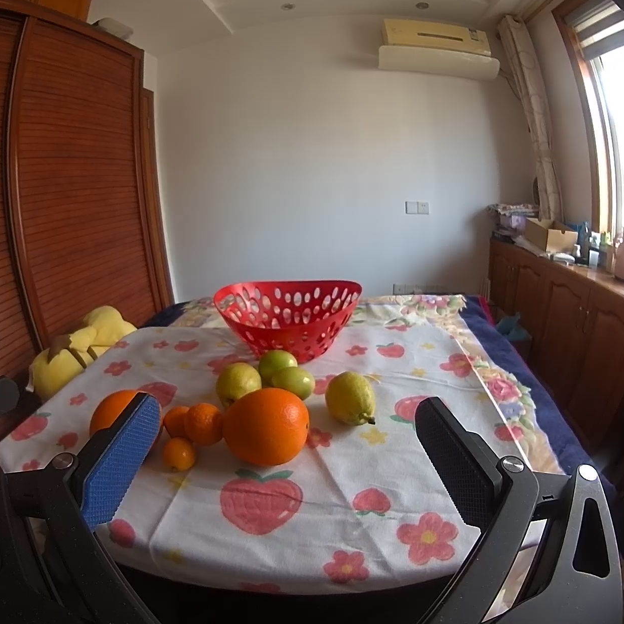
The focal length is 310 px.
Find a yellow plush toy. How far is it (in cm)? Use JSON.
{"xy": [70, 354], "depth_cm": 63.5}
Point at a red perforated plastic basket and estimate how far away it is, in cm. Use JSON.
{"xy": [286, 315], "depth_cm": 61.4}
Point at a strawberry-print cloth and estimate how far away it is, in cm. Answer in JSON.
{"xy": [359, 513], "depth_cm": 22.6}
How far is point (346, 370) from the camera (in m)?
0.459
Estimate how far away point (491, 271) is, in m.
1.916
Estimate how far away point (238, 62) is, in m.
1.780
